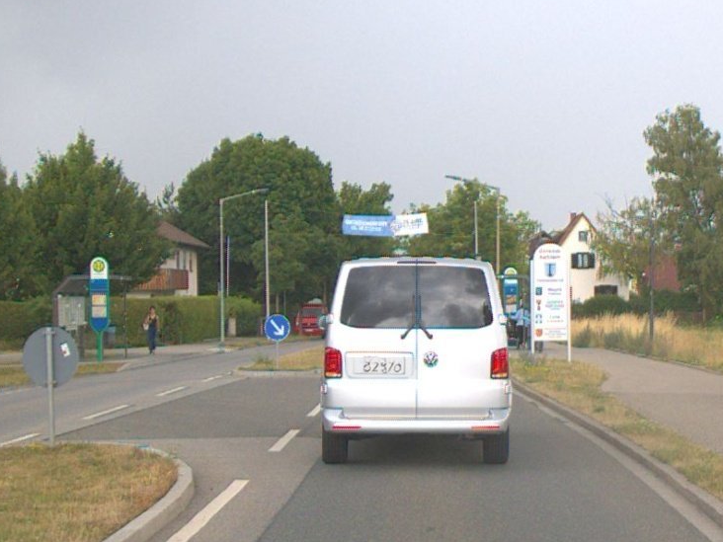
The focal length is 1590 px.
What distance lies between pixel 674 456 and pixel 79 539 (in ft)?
22.2

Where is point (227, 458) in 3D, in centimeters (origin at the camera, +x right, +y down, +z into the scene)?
(-137, 183, 1641)

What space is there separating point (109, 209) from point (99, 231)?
4.33 ft

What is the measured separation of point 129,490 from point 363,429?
107 inches

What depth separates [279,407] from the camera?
25032mm

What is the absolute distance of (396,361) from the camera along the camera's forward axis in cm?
1487

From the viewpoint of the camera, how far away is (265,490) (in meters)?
13.6

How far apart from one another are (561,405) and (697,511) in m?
12.2

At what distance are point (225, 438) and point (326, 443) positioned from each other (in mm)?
1438

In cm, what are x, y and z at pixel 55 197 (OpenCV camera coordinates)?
(-1010, -230, 5370)

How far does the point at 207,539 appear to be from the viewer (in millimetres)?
10589

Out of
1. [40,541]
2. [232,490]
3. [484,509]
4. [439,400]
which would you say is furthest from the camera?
[439,400]

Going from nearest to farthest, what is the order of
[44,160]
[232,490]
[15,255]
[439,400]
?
1. [232,490]
2. [439,400]
3. [15,255]
4. [44,160]

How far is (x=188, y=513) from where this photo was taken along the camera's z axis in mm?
11925

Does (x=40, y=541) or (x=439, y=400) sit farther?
(x=439, y=400)

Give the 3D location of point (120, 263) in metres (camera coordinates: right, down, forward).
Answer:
(-8.14, -0.23, 54.53)

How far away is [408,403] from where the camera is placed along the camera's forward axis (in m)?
14.8

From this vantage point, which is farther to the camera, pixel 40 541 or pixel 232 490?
pixel 232 490

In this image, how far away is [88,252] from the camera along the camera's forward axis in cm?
5334

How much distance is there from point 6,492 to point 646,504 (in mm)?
5170

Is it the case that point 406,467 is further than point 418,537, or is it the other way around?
point 406,467

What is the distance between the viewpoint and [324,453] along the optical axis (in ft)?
56.0

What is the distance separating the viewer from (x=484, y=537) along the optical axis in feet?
35.0
